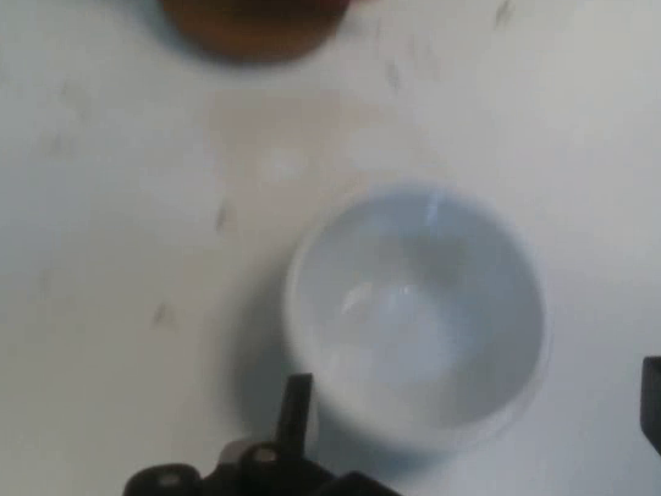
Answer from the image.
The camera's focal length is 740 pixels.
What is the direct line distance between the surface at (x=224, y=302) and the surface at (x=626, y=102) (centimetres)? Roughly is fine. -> Approximately 34 centimetres
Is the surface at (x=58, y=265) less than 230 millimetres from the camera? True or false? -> False
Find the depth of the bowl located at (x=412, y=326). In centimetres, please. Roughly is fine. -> Approximately 43 centimetres
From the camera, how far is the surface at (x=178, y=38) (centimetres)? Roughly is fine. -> Approximately 52 centimetres
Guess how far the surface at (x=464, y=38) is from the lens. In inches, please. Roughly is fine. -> Approximately 22 inches
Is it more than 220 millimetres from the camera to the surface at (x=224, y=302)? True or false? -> True
